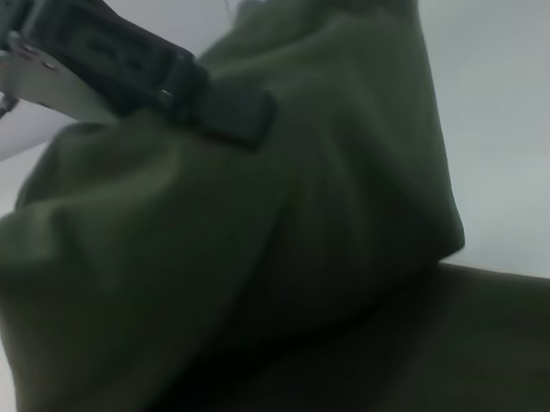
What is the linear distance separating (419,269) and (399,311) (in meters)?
0.03

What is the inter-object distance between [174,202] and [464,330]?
0.15 metres

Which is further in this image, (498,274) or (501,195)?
(501,195)

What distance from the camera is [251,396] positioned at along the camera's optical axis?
37.4 cm

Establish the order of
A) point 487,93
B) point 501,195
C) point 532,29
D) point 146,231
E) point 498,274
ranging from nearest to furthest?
1. point 146,231
2. point 498,274
3. point 501,195
4. point 487,93
5. point 532,29

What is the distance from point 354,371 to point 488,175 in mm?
215

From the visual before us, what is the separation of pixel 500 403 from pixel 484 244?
14.1cm

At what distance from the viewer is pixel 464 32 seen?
88.3cm

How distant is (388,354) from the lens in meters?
0.37

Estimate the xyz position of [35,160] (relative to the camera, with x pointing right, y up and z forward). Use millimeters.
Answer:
(-256, 48, 868)

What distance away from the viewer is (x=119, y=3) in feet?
3.24

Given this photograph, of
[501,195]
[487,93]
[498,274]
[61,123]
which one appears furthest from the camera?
[61,123]

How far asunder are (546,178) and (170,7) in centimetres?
65.1

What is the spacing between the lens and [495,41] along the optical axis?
2.685 ft

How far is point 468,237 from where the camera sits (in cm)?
45.9

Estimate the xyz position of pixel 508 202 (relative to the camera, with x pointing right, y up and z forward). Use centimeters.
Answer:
(14.3, 0.2, 48.9)

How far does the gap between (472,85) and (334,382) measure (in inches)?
16.55

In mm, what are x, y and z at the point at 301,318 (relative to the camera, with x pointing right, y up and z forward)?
(13, -55, 388)

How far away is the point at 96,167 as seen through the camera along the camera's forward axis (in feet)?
1.05

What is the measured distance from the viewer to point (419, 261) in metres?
0.41

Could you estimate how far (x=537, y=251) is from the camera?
16.85 inches

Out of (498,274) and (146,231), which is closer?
(146,231)

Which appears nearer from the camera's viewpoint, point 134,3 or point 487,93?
point 487,93
